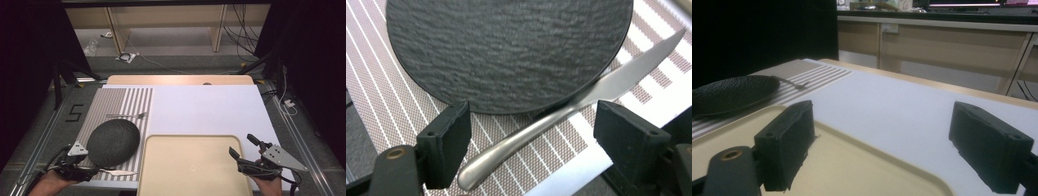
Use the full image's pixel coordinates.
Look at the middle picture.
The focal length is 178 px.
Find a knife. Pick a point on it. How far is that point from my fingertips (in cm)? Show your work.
Where the fingertips would meet: at (534, 110), depth ≈ 11.4 cm
Knife: at (558, 118), depth ≈ 15.0 cm
Forward = object depth - fingertip depth = 15.0 - 11.4 = 3.6 cm
Right of the fingertips ≈ 2.4 cm
Down from the fingertips ≈ 1.0 cm
Total distance = √(forward² + right² + down²) = √(3.6² + 2.4² + 1.0²) = 4.4 cm
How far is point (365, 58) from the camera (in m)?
0.175
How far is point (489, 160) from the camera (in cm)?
14.5
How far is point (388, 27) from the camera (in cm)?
16.3
